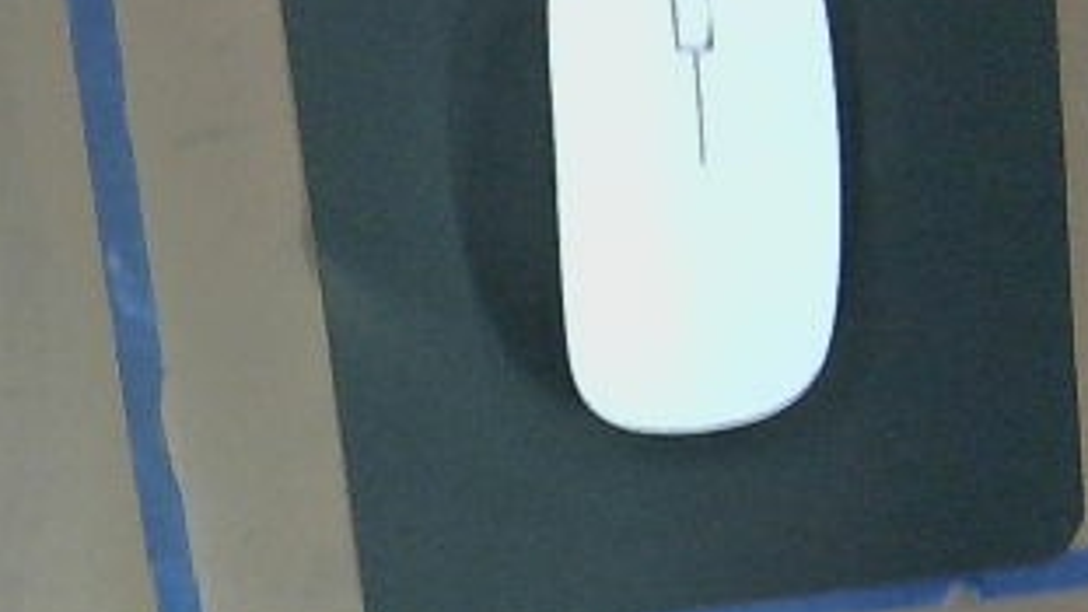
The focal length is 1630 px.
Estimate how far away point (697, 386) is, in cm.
34.3
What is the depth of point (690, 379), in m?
0.34
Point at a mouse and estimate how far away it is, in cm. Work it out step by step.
Pixel: (690, 36)
Opposite edges: (553, 165), (837, 152)
Apparent size = √((837 − 553)² + (165 − 152)²) = 284 px
Actual size ≈ 5.8 cm
Depth = focal length × actual size ÷ apparent size = 1630 × 5.8 ÷ 284 = 33.3 cm
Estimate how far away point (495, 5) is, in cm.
34.7
